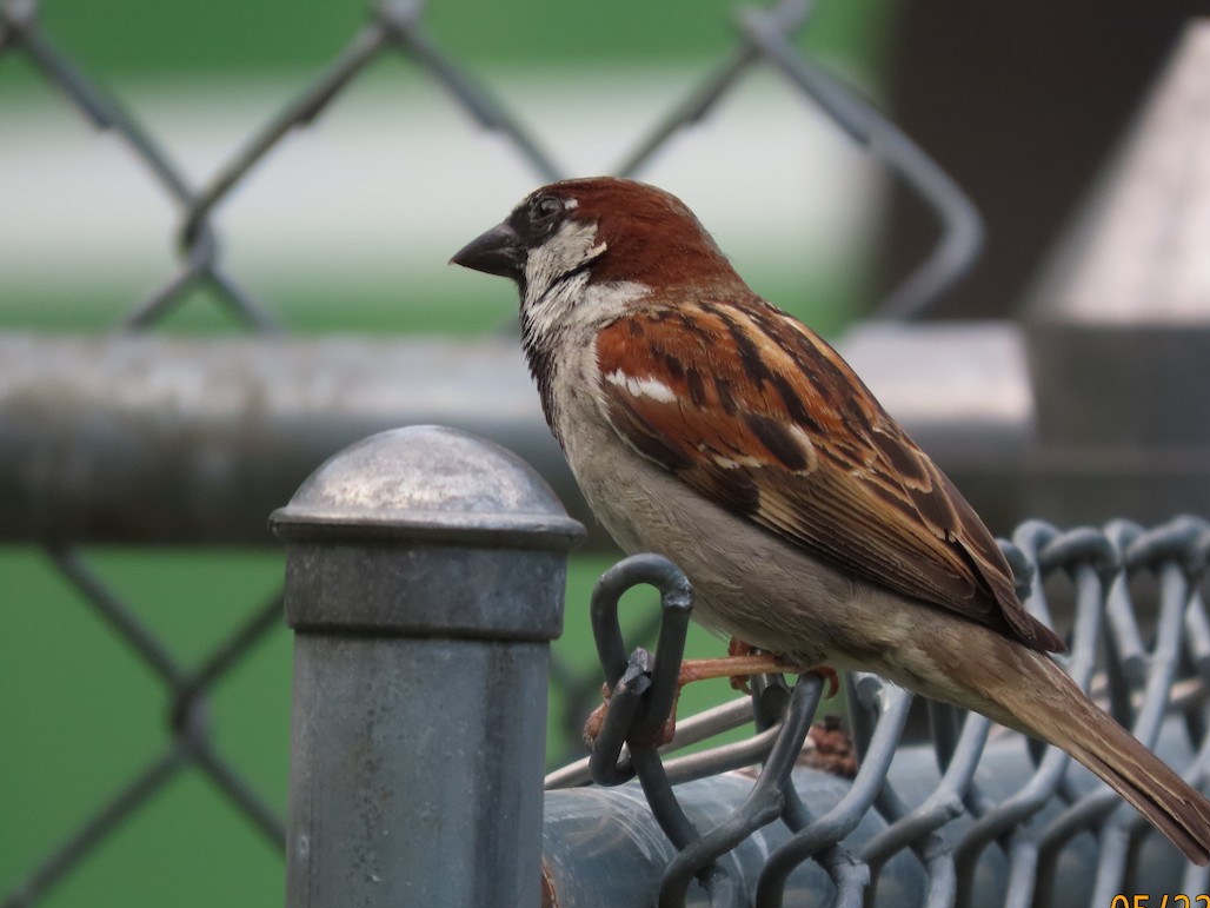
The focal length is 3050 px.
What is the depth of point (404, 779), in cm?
51.1
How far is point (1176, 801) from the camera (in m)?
0.666
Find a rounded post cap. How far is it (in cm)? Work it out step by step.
Position in the image: (429, 494)
Endpoints: (296, 490), (580, 524)
Size in the image = √((580 - 296)² + (524 - 490)²) = 286 px
Actual size ≈ 4.8 cm
Depth = focal length · actual size / size in the image = 3050 · 4.8 / 286 = 51.2 cm
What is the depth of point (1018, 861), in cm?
66.0
